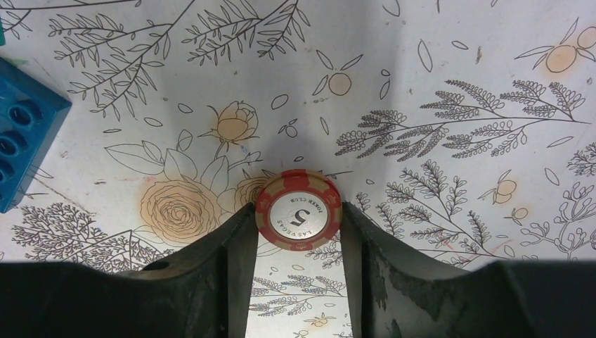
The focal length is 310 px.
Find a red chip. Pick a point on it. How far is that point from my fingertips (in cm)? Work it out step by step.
Where the fingertips would meet: at (299, 210), depth ≈ 14.9 cm
Red chip: at (299, 200), depth ≈ 13.0 cm
Ahead = object depth - fingertip depth = 13.0 - 14.9 = -1.9 cm
Right of the fingertips ≈ 0.0 cm
Down from the fingertips ≈ -0.6 cm
Distance = √(ahead² + right² + down²) = √((-1.9)² + 0.0² + (-0.6)²) = 2.0 cm
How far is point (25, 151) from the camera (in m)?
0.123
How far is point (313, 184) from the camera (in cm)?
13.1
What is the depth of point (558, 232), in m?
0.163
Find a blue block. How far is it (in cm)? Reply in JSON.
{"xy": [34, 108], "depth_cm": 11.3}
